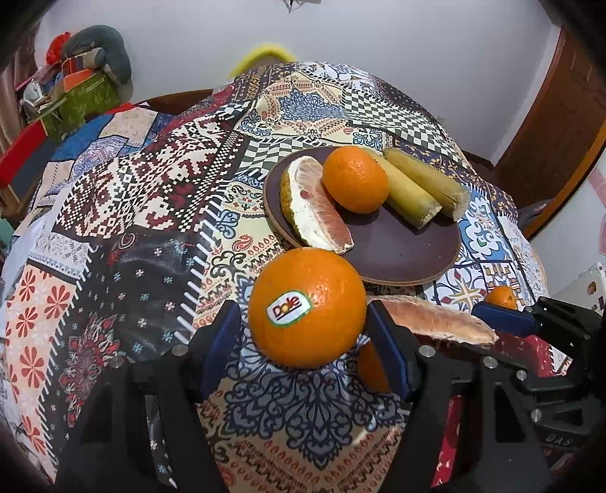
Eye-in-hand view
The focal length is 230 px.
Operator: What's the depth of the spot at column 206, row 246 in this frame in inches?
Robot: 6.4 in
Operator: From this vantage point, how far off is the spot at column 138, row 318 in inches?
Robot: 4.6 in
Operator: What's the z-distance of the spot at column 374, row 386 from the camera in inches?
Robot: 4.3 in
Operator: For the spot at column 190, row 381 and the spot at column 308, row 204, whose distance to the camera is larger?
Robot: the spot at column 308, row 204
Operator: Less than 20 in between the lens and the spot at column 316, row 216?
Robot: yes
